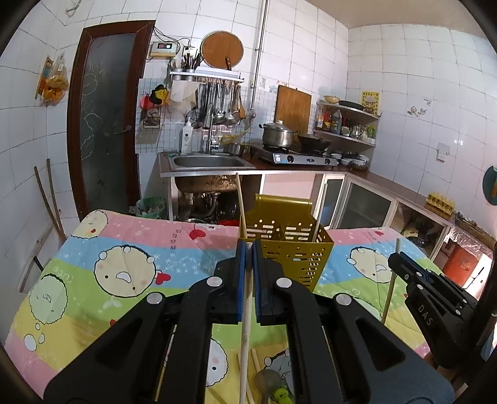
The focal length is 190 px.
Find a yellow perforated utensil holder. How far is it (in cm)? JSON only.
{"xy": [287, 245], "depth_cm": 27.3}
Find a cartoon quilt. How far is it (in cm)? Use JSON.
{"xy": [124, 267], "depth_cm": 30.9}
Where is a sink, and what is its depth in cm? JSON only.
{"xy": [207, 161], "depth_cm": 124.0}
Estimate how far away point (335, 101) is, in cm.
170.9
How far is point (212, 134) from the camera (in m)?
1.463
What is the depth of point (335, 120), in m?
1.814
